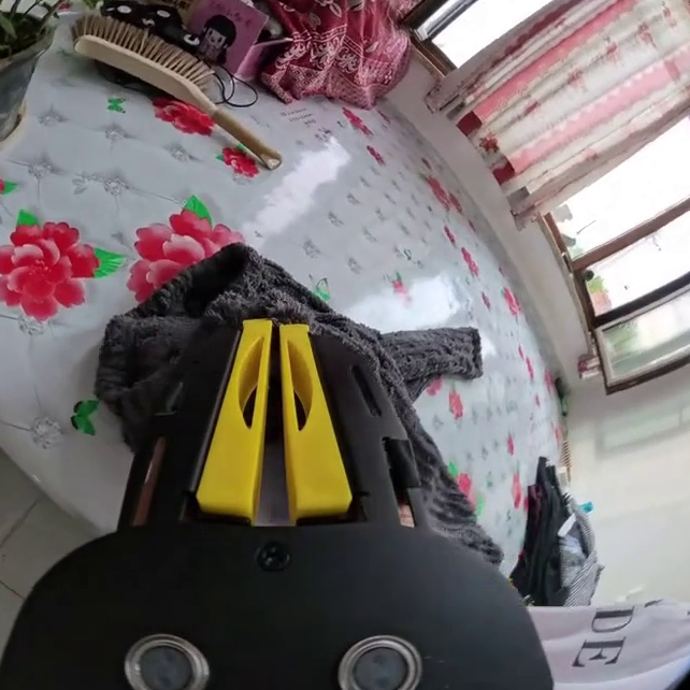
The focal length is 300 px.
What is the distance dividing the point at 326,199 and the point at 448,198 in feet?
3.849

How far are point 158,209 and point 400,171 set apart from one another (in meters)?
1.122

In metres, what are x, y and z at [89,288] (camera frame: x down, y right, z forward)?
(-0.066, -0.311, 0.279)

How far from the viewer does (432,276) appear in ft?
3.320

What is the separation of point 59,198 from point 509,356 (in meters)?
1.729

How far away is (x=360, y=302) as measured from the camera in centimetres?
66.4

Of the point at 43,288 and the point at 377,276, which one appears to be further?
the point at 377,276

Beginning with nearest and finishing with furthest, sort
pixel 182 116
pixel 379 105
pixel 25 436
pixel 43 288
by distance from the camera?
1. pixel 25 436
2. pixel 43 288
3. pixel 182 116
4. pixel 379 105

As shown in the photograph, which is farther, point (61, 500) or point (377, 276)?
point (377, 276)

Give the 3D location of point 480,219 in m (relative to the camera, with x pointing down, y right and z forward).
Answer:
(-0.812, 0.950, 1.864)

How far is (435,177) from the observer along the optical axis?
1542 millimetres

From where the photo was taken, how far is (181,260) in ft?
1.258

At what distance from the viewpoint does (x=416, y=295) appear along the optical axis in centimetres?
88.1

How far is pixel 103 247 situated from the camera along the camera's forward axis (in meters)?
0.302

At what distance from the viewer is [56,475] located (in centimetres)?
20.2

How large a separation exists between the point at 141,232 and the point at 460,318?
1032 mm

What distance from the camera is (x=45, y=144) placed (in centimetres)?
24.4

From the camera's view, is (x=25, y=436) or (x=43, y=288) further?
(x=43, y=288)

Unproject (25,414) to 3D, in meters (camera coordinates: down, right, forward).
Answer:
(0.083, -0.323, 0.192)

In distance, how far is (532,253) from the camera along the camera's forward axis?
1.912m

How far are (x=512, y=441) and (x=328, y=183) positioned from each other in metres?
1.203

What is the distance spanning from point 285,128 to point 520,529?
5.635 feet

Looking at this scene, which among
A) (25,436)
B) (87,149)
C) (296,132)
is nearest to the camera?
(25,436)
